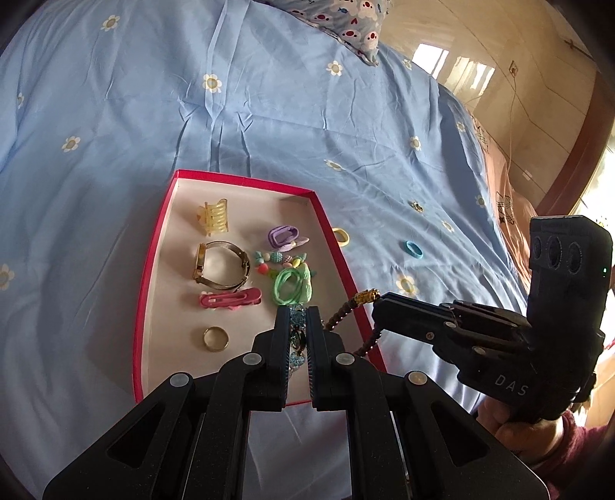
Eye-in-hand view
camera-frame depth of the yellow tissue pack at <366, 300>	Yellow tissue pack not found
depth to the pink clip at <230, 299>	214mm
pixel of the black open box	Not in view
